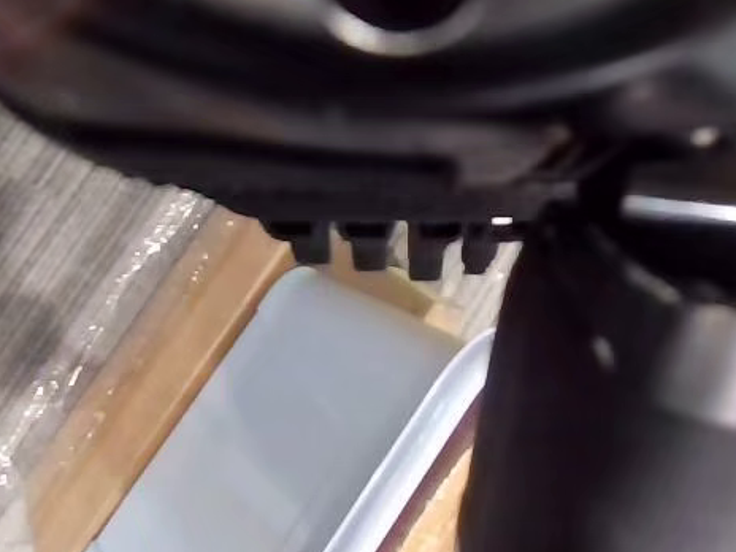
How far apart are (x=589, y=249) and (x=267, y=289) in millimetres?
541

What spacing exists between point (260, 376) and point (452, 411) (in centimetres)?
24.0

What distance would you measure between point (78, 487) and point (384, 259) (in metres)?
0.706

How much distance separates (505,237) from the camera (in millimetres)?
101

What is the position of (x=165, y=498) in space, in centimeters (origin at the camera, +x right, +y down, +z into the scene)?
(-21.8, 24.2, 52.5)

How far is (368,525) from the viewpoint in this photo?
1.107 feet

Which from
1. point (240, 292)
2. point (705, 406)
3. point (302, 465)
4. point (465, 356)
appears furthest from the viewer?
point (240, 292)

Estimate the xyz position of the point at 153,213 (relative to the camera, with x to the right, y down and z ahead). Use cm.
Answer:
(-28.7, -8.3, 67.0)

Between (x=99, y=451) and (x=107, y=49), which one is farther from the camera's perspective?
(x=99, y=451)

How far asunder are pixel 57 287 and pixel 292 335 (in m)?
0.347

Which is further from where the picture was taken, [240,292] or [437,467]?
[240,292]

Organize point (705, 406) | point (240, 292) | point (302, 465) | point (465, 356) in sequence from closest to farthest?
1. point (705, 406)
2. point (465, 356)
3. point (302, 465)
4. point (240, 292)

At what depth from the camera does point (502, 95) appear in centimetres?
4.4

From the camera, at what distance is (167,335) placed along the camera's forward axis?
0.641 meters

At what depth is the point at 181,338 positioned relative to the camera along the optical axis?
62.2cm

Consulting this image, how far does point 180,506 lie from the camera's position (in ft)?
1.639

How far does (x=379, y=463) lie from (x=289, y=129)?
33.7 cm

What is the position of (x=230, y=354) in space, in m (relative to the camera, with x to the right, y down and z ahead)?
(-0.158, 0.092, 0.563)

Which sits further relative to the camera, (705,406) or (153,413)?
(153,413)

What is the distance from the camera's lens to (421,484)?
343mm

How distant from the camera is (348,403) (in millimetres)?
400

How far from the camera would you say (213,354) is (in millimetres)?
577

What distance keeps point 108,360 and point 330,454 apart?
1.506ft
